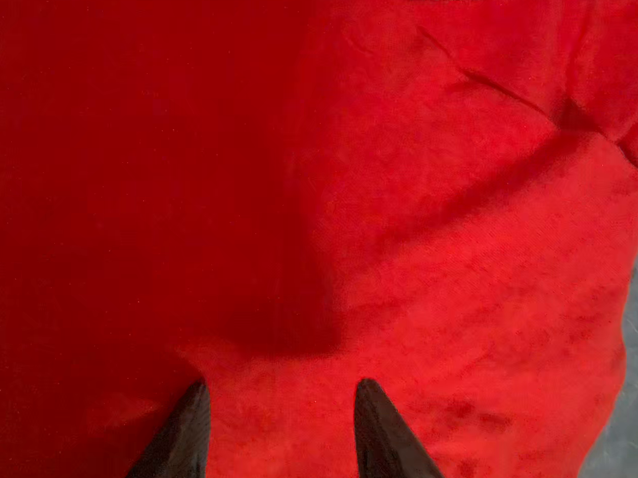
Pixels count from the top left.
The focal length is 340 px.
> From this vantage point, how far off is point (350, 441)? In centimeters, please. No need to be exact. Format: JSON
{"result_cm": 12}
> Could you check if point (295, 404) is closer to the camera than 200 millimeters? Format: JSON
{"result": true}
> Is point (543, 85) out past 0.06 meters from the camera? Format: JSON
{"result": true}
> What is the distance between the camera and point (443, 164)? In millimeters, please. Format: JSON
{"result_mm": 108}
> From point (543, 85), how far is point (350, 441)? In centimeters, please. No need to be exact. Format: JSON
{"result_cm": 13}
